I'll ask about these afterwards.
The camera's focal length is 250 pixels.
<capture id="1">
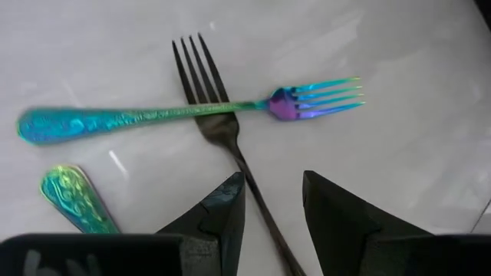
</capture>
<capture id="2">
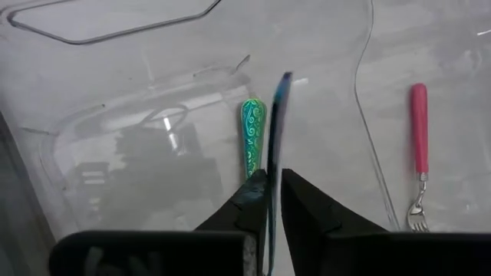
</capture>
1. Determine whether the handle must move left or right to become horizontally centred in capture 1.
Right.
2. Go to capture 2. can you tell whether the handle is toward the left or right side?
Right.
